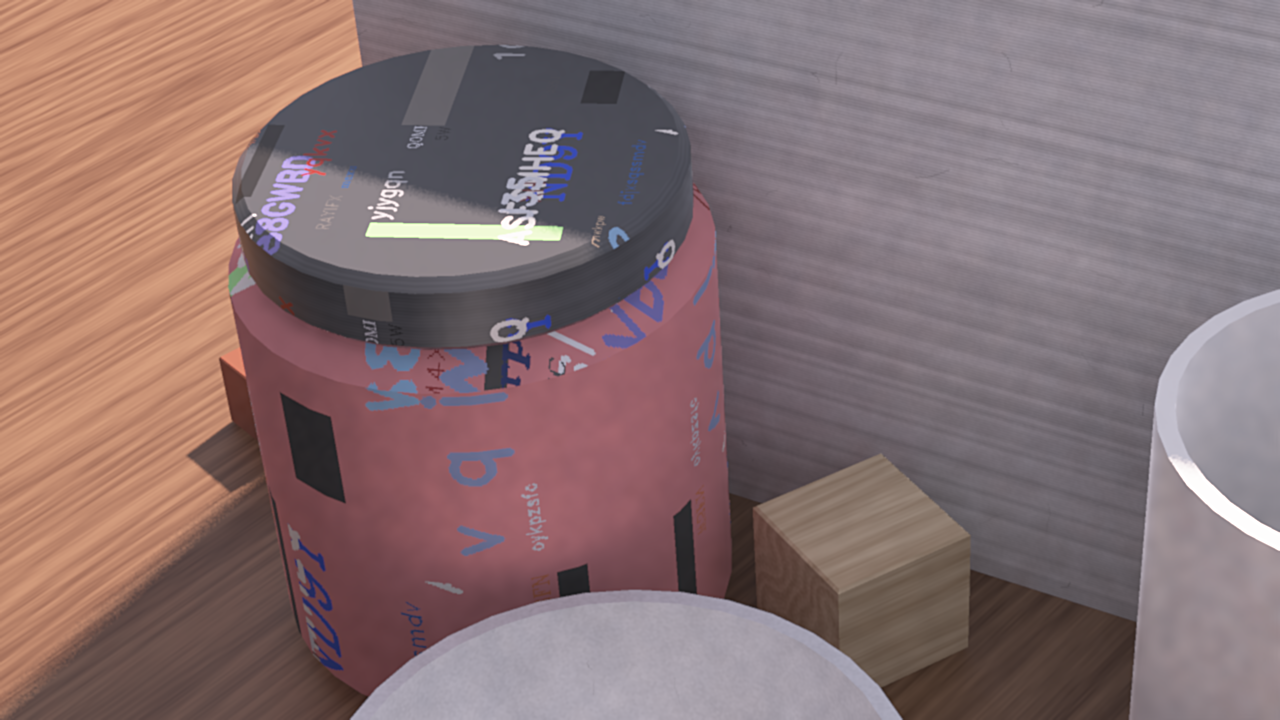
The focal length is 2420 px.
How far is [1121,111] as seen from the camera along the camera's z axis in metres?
0.41

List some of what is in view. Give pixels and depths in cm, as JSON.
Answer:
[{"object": "jar", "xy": [479, 347], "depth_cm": 40.6}]

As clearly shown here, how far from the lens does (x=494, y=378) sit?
15.95 inches

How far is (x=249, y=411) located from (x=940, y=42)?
0.618 ft

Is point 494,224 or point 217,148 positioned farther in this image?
point 217,148

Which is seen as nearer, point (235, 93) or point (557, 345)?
point (557, 345)

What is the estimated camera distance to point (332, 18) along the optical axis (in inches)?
27.20

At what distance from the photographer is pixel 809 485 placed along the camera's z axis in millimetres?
463

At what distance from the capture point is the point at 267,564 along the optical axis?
1.639 ft

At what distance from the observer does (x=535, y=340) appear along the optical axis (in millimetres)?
407

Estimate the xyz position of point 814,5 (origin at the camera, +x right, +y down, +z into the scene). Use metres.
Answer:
(0.031, -0.063, 0.428)

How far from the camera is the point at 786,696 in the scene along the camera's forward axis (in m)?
0.42

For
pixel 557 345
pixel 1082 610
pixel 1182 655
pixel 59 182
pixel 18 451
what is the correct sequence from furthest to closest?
pixel 59 182, pixel 18 451, pixel 1082 610, pixel 557 345, pixel 1182 655

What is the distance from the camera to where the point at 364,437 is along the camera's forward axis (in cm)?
41.5

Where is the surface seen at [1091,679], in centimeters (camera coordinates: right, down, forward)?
(8.6, 6.1, 45.8)

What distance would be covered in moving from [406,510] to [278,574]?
0.276 ft

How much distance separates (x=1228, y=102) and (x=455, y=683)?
0.16 metres

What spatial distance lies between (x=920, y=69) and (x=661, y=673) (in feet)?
0.38
